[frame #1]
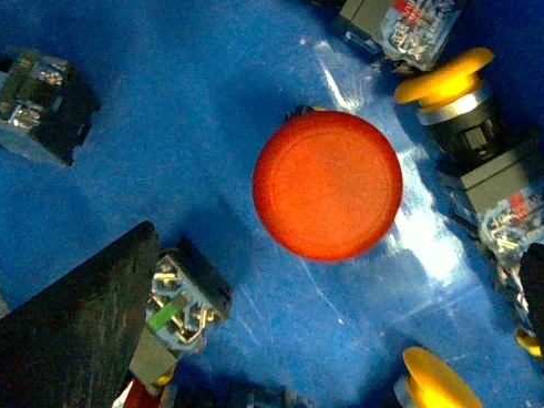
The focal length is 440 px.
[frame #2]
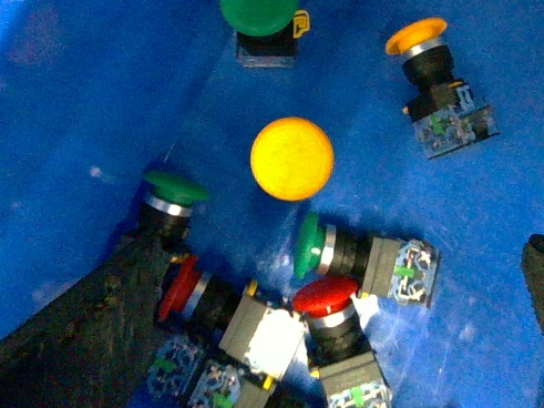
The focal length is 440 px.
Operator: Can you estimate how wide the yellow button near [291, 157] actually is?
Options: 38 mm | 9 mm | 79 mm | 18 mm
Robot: 38 mm
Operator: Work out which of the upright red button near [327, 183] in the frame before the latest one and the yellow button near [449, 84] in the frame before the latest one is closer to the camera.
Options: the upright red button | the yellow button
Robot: the upright red button
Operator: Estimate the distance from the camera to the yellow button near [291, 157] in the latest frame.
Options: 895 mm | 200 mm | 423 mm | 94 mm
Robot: 200 mm
